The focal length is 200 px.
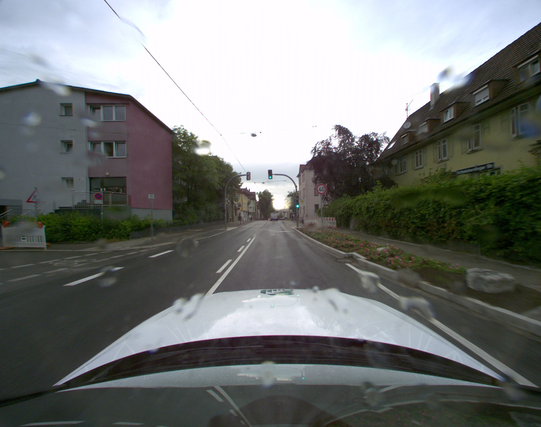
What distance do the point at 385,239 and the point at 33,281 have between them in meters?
12.7

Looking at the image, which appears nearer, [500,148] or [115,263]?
[115,263]

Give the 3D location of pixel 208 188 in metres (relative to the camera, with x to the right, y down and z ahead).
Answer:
(-9.31, -3.36, 28.67)

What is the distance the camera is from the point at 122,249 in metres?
10.0

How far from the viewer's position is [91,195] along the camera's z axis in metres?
13.1

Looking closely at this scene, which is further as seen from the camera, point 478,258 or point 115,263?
point 115,263

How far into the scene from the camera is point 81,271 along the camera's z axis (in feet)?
19.1

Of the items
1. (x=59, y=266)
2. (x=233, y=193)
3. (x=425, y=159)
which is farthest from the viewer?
(x=233, y=193)

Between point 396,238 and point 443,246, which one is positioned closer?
point 443,246

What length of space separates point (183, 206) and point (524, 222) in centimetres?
2515

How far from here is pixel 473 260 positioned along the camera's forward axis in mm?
5531

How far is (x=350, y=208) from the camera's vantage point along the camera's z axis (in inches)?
663

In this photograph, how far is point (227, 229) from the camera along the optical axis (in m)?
21.9

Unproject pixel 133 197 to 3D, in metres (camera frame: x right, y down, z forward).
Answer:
(-10.59, -1.10, 15.23)

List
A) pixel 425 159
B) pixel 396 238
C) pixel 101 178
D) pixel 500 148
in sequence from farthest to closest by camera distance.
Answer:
pixel 425 159, pixel 101 178, pixel 500 148, pixel 396 238

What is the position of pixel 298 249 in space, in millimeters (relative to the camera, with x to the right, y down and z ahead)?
(999, 1519, 8466)

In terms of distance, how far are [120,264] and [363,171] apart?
19.1 meters

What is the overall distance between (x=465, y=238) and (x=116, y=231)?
1730 centimetres

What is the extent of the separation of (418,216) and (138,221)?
16.7 m

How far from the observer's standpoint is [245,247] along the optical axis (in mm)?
9039

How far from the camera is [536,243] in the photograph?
4.71 metres

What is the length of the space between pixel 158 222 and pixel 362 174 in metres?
18.5

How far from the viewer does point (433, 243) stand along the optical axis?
8302 millimetres
